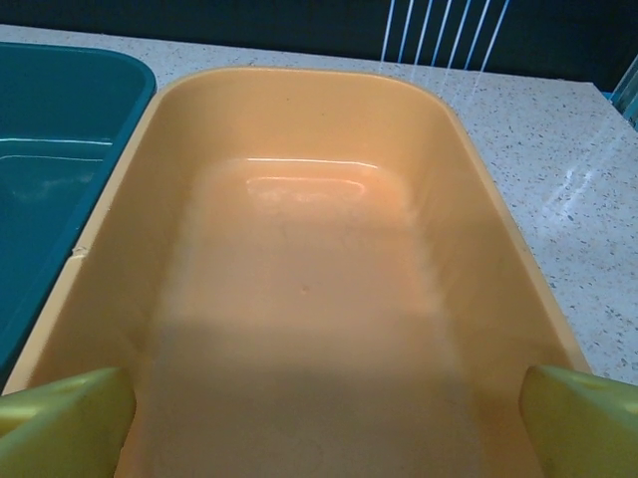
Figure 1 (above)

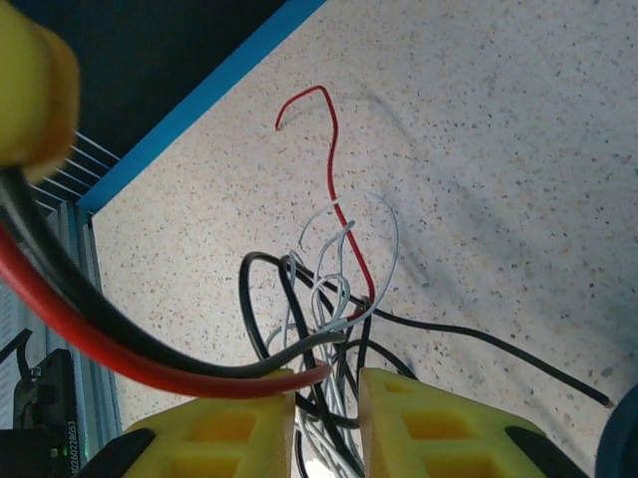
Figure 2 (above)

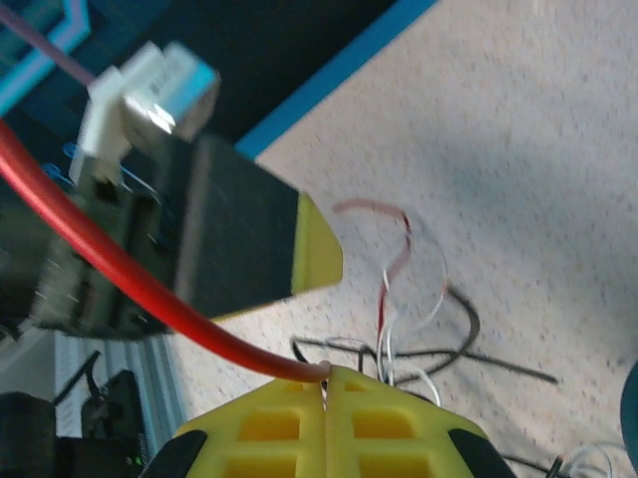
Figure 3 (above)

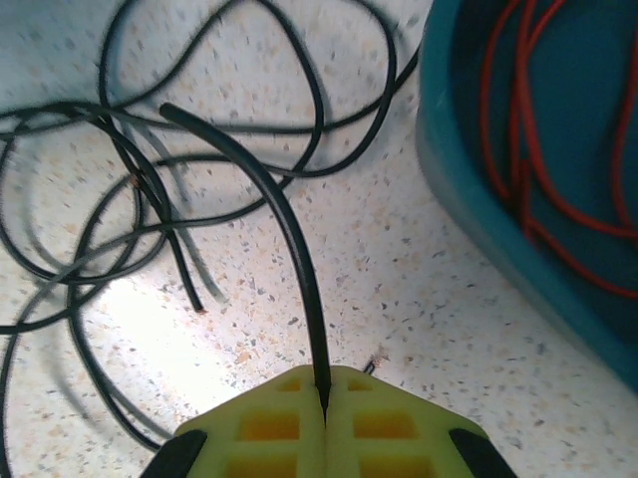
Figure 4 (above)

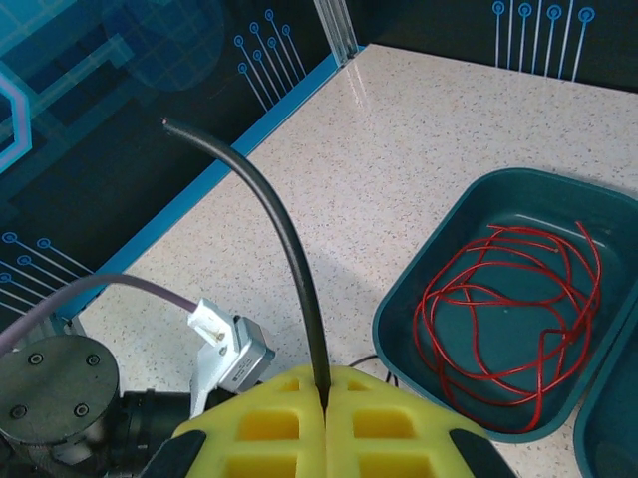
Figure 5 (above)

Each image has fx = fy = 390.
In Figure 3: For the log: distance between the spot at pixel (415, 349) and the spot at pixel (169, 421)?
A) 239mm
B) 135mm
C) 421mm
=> A) 239mm
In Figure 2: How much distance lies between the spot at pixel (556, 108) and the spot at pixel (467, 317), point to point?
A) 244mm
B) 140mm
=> B) 140mm
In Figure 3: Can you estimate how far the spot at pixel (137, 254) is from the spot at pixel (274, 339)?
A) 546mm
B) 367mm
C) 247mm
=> C) 247mm
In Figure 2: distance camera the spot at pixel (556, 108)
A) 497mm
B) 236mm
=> B) 236mm
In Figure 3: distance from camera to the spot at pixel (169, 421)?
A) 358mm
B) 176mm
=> A) 358mm
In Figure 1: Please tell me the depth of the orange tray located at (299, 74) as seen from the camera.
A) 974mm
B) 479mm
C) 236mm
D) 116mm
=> C) 236mm
